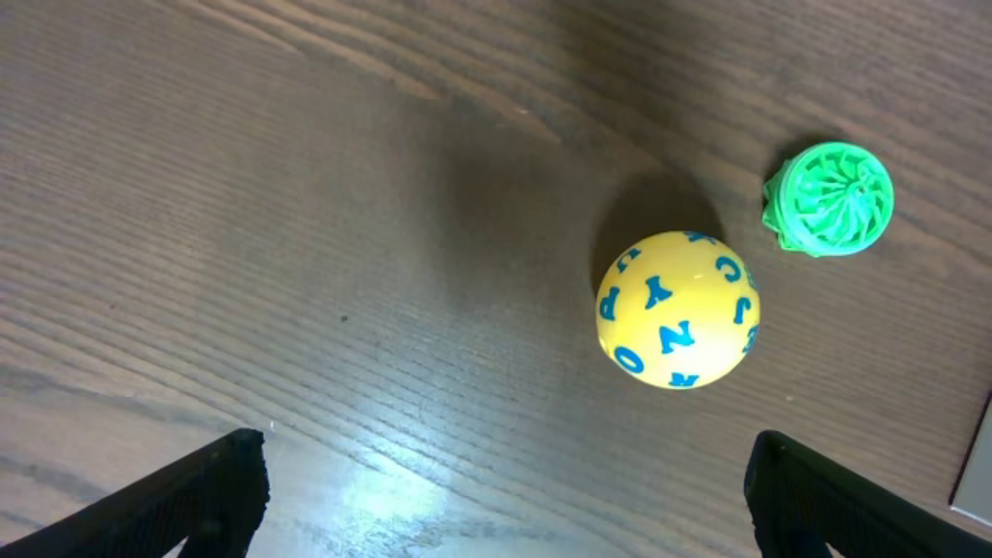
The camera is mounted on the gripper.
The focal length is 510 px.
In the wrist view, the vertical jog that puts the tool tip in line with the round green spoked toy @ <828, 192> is 8 mm up.
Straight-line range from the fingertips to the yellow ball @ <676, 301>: 116 mm.
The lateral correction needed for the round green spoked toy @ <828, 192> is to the right.
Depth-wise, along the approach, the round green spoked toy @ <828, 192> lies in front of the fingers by 152 mm.
